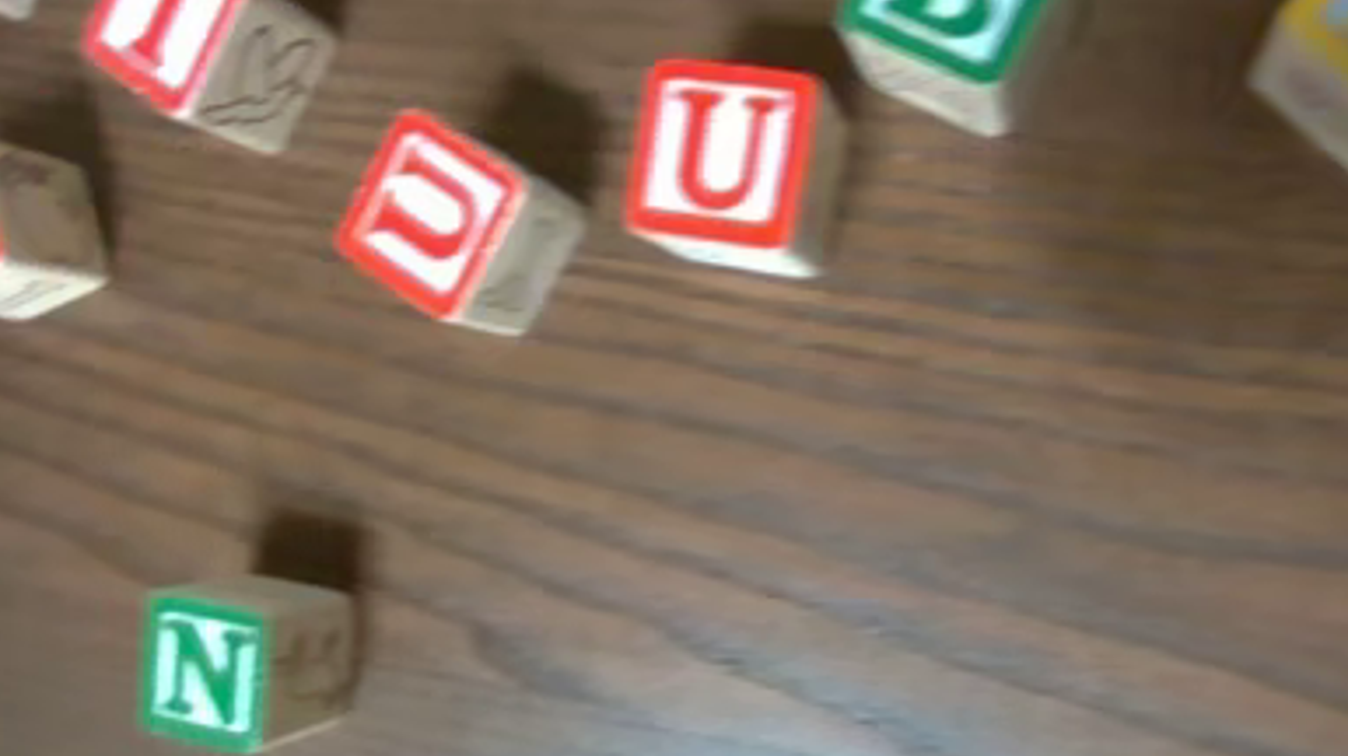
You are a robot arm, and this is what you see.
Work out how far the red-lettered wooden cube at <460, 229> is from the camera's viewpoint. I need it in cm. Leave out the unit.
20.9
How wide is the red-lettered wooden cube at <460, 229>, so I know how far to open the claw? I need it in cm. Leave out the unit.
4.0
